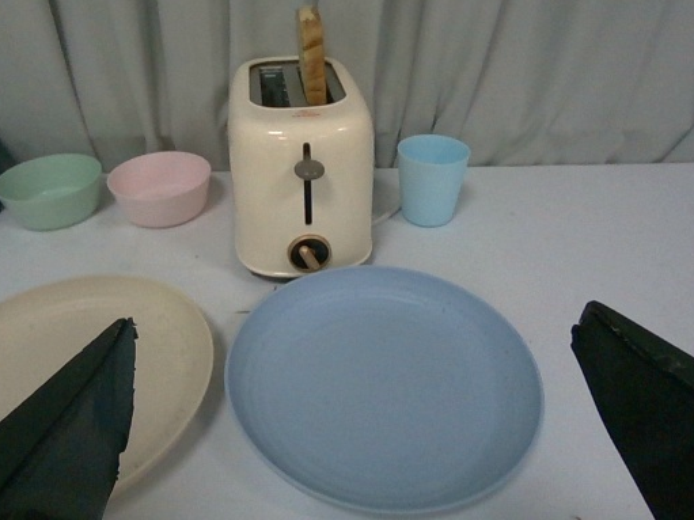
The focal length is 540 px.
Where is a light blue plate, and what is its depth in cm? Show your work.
Pixel: (383, 398)
Edges: (246, 319), (521, 457)
Size in pixels = sqrt((521 - 246)^2 + (457 - 319)^2) = 308 px
Real size ≈ 21.8 cm
Depth = focal length * real size / size in pixels = 540 * 21.8 / 308 = 38.2 cm
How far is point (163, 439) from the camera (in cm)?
35.5
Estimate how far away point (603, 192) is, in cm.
66.0
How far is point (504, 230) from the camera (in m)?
0.597
